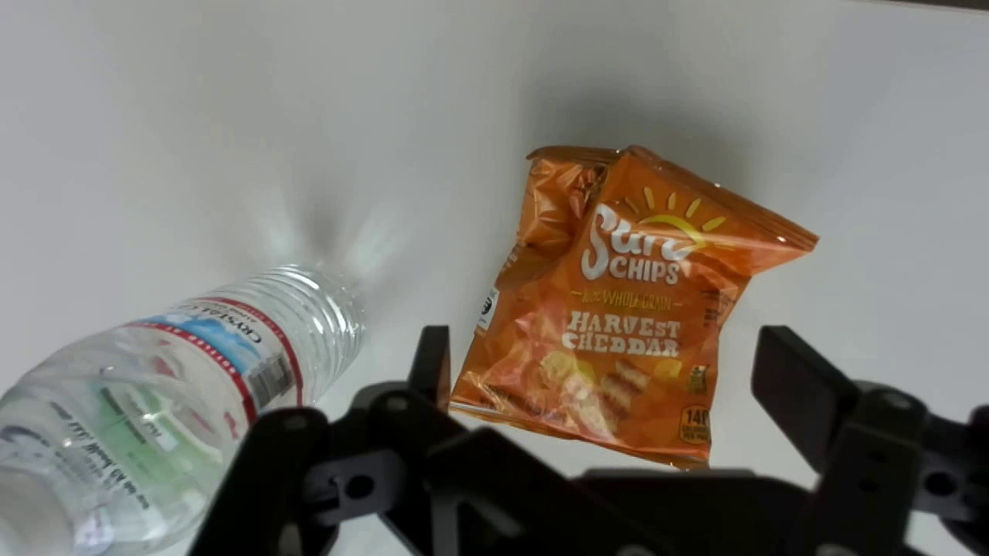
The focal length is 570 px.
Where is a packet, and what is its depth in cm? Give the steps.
Position in the image: (644, 244)
Edge pixels: (594, 441), (682, 168)
Span in the image = sqrt((682 - 594)**2 + (441 - 168)**2) = 287 px
Real span ~ 13.4 cm
Distance from the camera = focal length * real span / span in the image = 570 * 13.4 / 287 = 26.6 cm
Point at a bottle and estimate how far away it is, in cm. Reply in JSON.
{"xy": [128, 414], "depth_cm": 14.3}
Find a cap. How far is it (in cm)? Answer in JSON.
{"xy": [35, 527], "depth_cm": 12.0}
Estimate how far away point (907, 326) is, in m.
0.290
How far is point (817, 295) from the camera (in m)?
0.290
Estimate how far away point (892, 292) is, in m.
0.287
